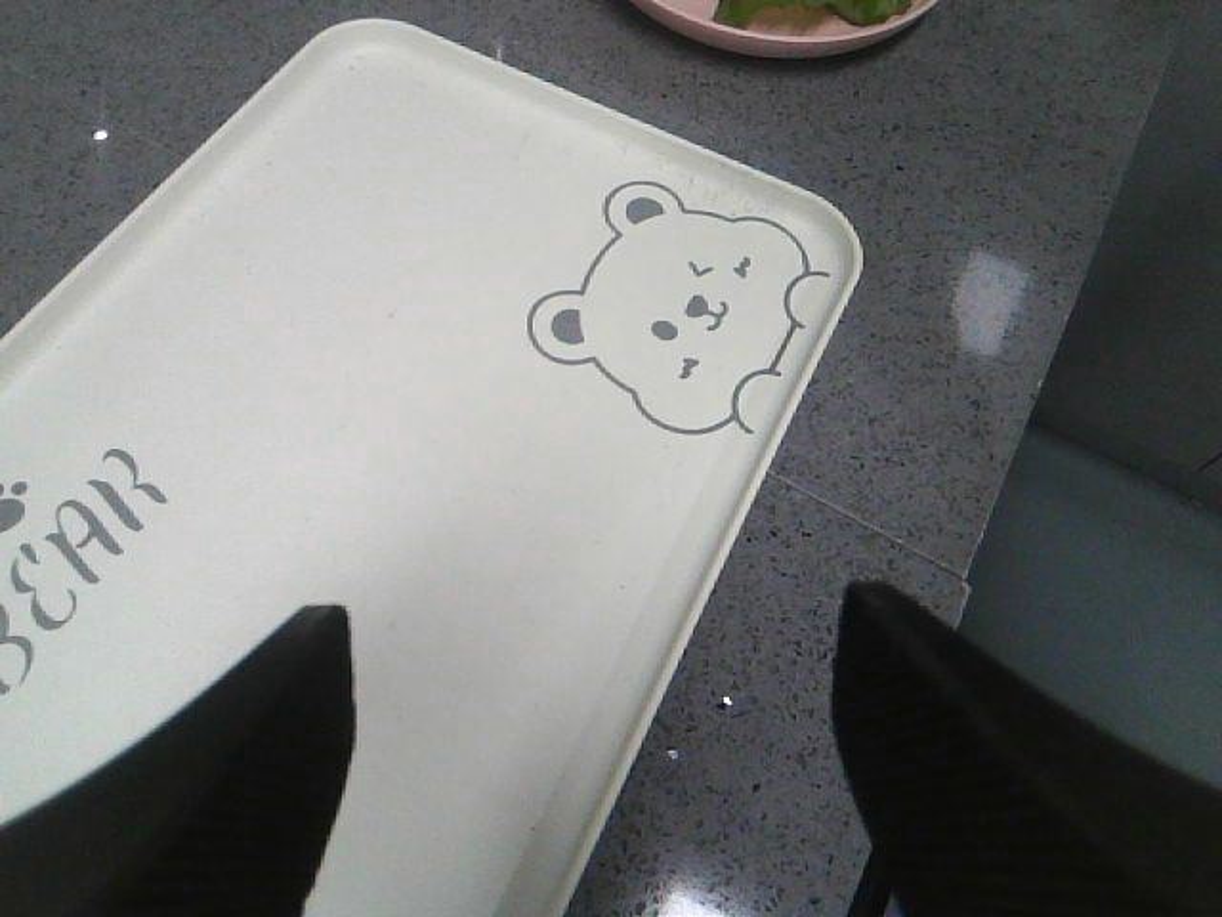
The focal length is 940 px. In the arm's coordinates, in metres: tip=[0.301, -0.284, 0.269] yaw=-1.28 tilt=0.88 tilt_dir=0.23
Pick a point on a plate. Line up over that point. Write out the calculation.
Plate: at (760, 42)
Going straight down, the gripper lands at: (526, 815)
Error right in the picture ≈ 0.098 m
Error up in the picture ≈ 0.329 m
Picture right, in the arm's axes = (cos(yaw), sin(yaw)) = (cos(-1.28), sin(-1.28)) = (0.287, -0.958)
Picture up, in the arm's axes = (-sin(yaw), cos(yaw)) = (0.958, 0.287)
Move = error right * picture right + error up * picture up = 0.098 * (0.287, -0.958) + 0.329 * (0.958, 0.287) = (0.343, 0.001) m
Goal = tip + move = (0.301, -0.284) + (0.343, 0.001) = (0.644, -0.283) m
Distance to move = sqrt(0.343^2 + 0.001^2) = 0.343 m
Lined up already (within 0.02 m)? 0.343 >= 0.02, so no
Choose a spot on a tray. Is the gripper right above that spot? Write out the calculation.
Tray: at (447, 354)
Going straight down, the gripper lands at: (526, 815)
Error right in the picture ≈ -0.035 m
Error up in the picture ≈ 0.164 m
Picture right, in the arm's axes = (cos(yaw), sin(yaw)) = (cos(-1.28), sin(-1.28)) = (0.287, -0.958)
Picture up, in the arm's axes = (-sin(yaw), cos(yaw)) = (0.958, 0.287)
Move = error right * picture right + error up * picture up = -0.035 * (0.287, -0.958) + 0.164 * (0.958, 0.287) = (0.147, 0.081) m
Goal = tip + move = (0.301, -0.284) + (0.147, 0.081) = (0.448, -0.203) m
Distance to move = sqrt(0.147^2 + 0.081^2) = 0.168 m
Lined up (within 0.02 m)? 0.168 >= 0.02, so no
